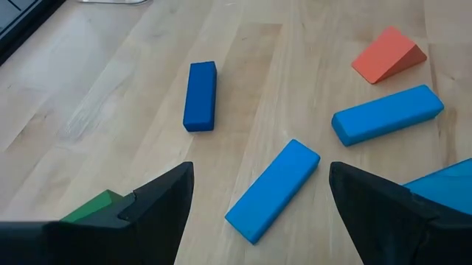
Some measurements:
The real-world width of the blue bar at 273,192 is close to 0.026 m.
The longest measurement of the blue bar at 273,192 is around 0.075 m.
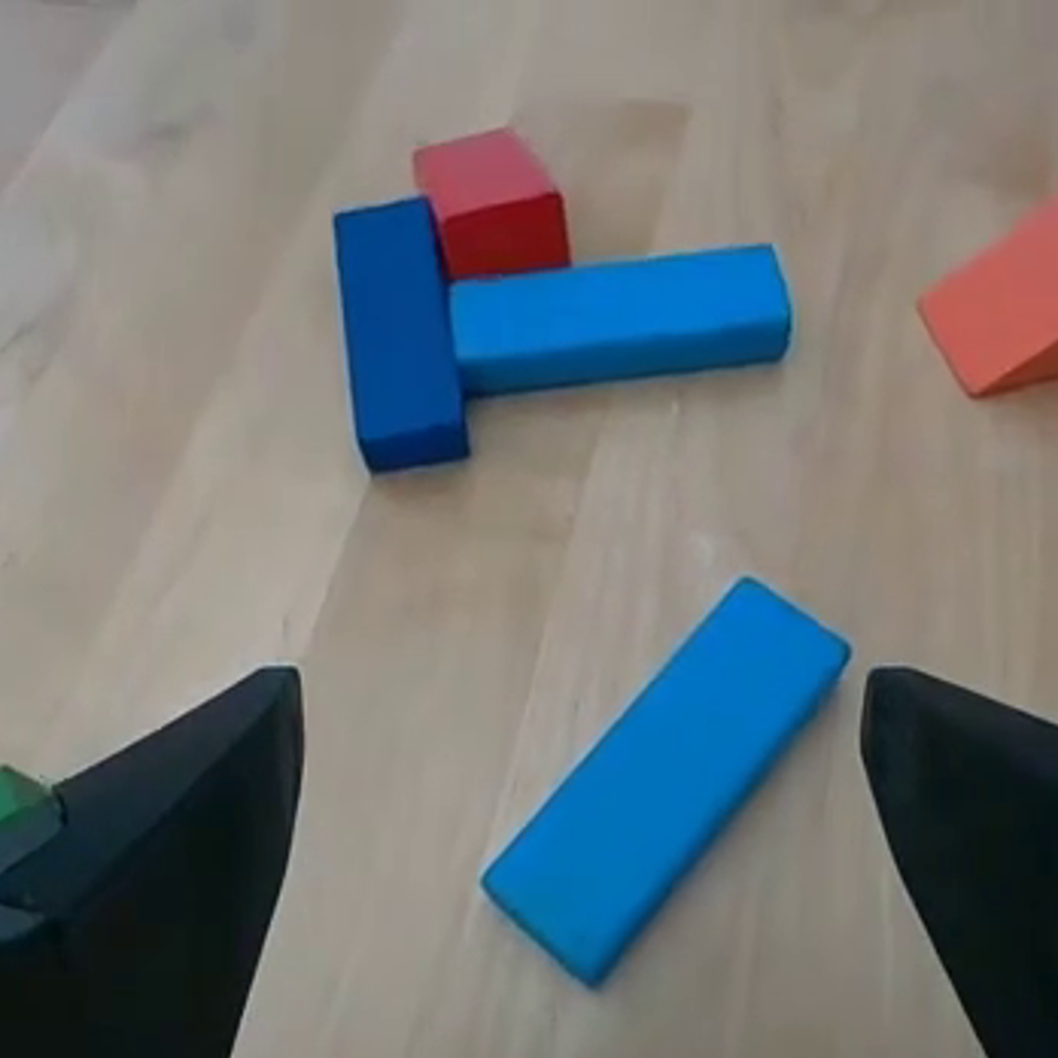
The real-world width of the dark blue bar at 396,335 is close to 0.025 m.
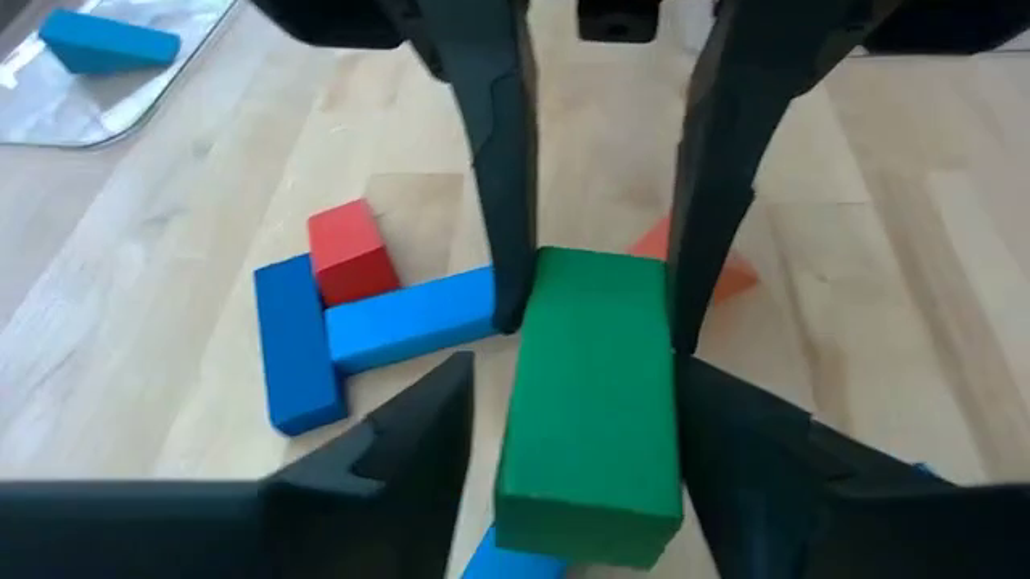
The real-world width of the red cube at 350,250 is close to 0.029 m.
